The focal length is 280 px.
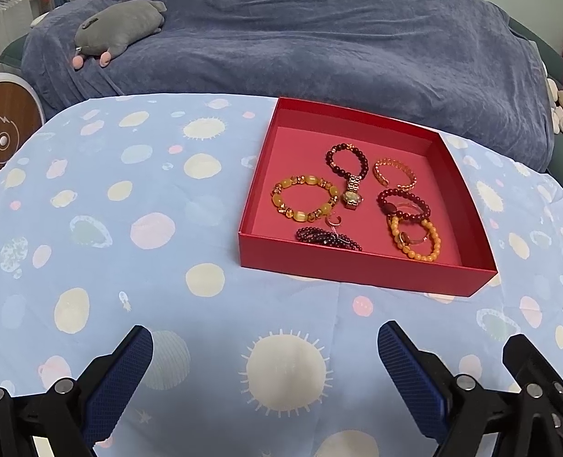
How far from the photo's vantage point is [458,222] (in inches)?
11.36

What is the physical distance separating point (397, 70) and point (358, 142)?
0.657 m

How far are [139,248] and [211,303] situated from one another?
9.3cm

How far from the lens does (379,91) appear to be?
2.576 ft

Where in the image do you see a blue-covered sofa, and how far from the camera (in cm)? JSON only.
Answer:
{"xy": [285, 37], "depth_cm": 88.3}

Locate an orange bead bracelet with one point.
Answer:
[415,236]

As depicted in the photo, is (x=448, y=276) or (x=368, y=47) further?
(x=368, y=47)

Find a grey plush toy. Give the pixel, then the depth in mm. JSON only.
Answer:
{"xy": [115, 30], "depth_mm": 722}

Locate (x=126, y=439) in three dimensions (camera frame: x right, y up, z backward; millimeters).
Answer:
(-112, -155, -140)

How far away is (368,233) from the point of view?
0.931ft

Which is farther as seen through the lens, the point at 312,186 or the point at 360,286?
the point at 312,186

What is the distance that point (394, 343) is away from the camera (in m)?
0.090

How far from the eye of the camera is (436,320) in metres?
0.226

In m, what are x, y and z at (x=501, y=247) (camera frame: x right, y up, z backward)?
(0.295, -0.020, -0.294)

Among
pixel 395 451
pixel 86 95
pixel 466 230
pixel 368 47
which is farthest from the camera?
pixel 368 47

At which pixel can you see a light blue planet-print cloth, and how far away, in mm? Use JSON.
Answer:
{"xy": [125, 243], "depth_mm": 249}

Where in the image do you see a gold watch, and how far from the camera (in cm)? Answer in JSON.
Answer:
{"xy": [353, 195], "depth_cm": 30.6}

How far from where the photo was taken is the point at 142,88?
30.84 inches

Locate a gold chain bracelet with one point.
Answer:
[396, 173]

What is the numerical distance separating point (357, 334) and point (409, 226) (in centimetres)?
14.5

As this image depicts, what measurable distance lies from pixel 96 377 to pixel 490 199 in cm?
48.8

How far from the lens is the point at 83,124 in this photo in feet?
1.293

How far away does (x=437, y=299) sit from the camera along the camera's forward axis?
0.786 feet
